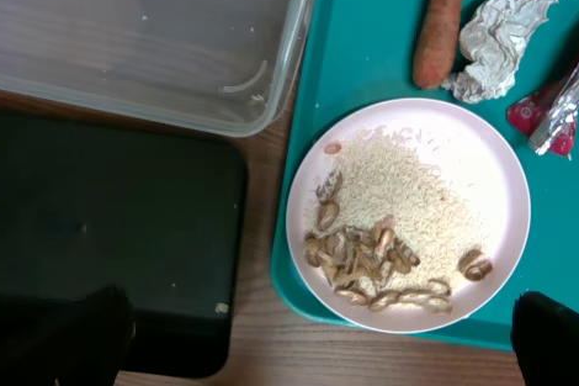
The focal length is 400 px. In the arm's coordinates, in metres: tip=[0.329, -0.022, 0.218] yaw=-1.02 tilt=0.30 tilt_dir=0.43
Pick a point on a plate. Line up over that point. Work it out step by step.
Plate: at (458, 144)
Spot straight below the gripper: (312, 166)
Error right in the image ~ 0.112 m
Error up in the image ~ 0.017 m
Image right, in the arm's axes = (cos(yaw), sin(yaw)) = (cos(-1.02), sin(-1.02)) = (0.523, -0.852)
Image up, in the arm's axes = (-sin(yaw), cos(yaw)) = (0.852, 0.523)
Move = error right * image right + error up * image up = 0.112 * (0.523, -0.852) + 0.017 * (0.852, 0.523) = (0.073, -0.087) m
Goal = tip + move = (0.329, -0.022) + (0.073, -0.087) = (0.402, -0.109) m
Length of the move = sqrt(0.073**2 + (-0.087)**2) = 0.114 m
Lined up before the move (within 0.02 m)? 0.114 >= 0.02, so no
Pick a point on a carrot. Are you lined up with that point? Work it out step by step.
Carrot: at (436, 47)
Spot straight below the gripper: (312, 166)
Error right in the image ~ 0.085 m
Error up in the image ~ 0.086 m
Image right, in the arm's axes = (cos(yaw), sin(yaw)) = (cos(-1.02), sin(-1.02)) = (0.523, -0.852)
Image up, in the arm's axes = (-sin(yaw), cos(yaw)) = (0.852, 0.523)
Move = error right * image right + error up * image up = 0.085 * (0.523, -0.852) + 0.086 * (0.852, 0.523) = (0.118, -0.027) m
Goal = tip + move = (0.329, -0.022) + (0.118, -0.027) = (0.447, -0.049) m
Length of the move = sqrt(0.118**2 + (-0.027)**2) = 0.121 m
Lined up (within 0.02 m)? 0.121 >= 0.02, so no
